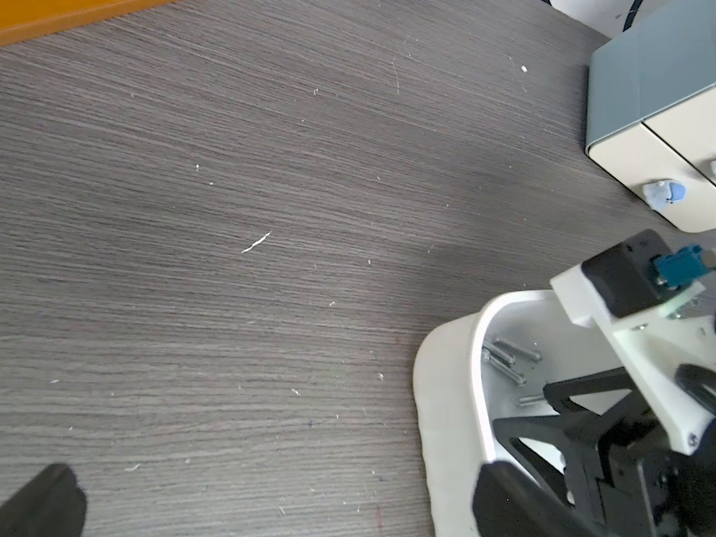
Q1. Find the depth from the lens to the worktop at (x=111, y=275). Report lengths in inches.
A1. 8.0 inches from the camera.

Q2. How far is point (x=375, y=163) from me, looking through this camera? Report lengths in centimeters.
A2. Looks like 32.7 centimeters.

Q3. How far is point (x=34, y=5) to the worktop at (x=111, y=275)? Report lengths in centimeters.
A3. I get 14.9 centimeters.

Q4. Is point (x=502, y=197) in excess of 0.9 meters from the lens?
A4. No

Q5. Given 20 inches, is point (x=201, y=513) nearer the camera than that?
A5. Yes

